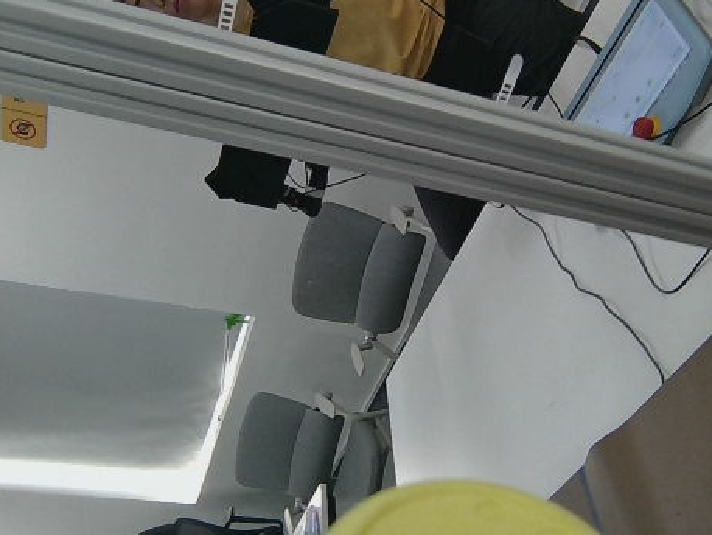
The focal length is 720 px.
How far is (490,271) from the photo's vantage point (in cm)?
138.8

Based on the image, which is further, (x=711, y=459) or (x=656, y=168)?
(x=711, y=459)

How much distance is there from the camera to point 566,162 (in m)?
0.481

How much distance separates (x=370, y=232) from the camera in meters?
2.583

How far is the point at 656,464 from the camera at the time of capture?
2.369 feet

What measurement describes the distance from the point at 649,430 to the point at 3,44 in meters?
0.669

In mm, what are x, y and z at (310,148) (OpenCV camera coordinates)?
(-29, -76, 457)

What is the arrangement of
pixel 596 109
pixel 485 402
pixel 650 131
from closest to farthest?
pixel 650 131, pixel 596 109, pixel 485 402

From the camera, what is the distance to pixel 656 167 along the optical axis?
486 mm

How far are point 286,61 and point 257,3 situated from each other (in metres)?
0.700

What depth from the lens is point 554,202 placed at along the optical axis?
50.4 centimetres

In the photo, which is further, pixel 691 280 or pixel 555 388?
pixel 555 388

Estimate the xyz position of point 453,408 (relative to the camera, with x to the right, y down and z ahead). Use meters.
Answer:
(0.196, 0.283, 1.449)

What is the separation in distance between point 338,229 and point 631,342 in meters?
1.679

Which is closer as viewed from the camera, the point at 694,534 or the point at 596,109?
the point at 694,534

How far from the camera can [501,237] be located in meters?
1.367

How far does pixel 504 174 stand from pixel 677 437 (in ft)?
1.267

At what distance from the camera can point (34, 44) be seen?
0.402m

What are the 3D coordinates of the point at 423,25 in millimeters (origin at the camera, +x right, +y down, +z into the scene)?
(144, -516, 1515)

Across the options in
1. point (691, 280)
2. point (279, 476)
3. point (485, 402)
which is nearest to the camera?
point (691, 280)

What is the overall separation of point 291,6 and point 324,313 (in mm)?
1712

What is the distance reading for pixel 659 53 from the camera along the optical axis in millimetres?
939

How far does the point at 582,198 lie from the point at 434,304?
1137 millimetres
